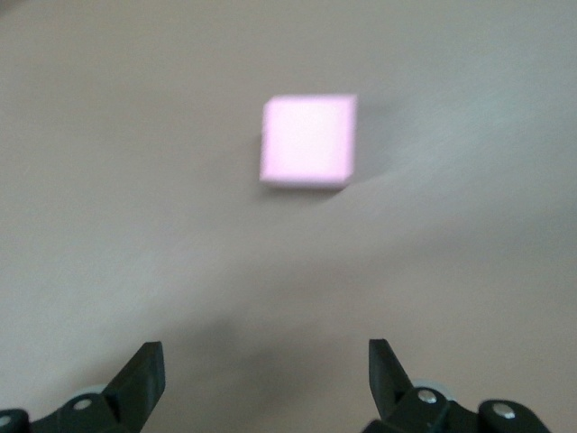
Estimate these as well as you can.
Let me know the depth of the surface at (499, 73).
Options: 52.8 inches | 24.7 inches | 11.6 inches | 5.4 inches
11.6 inches
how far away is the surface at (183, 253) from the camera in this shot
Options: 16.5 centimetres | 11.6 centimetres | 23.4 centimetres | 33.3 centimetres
33.3 centimetres
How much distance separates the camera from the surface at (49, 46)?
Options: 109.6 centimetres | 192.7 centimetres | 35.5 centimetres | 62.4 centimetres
35.5 centimetres
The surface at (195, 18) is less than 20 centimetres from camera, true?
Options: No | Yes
No
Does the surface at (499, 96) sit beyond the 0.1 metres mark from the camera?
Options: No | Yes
Yes
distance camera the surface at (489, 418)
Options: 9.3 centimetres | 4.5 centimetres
9.3 centimetres
